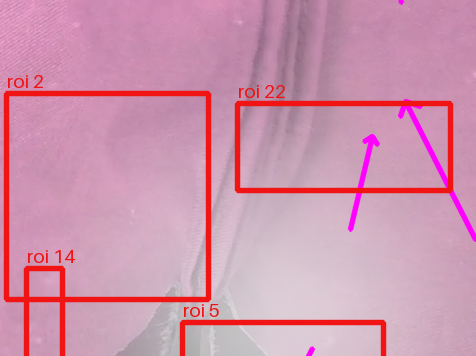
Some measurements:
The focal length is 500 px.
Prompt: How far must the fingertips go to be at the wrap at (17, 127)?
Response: ~7.2 cm.

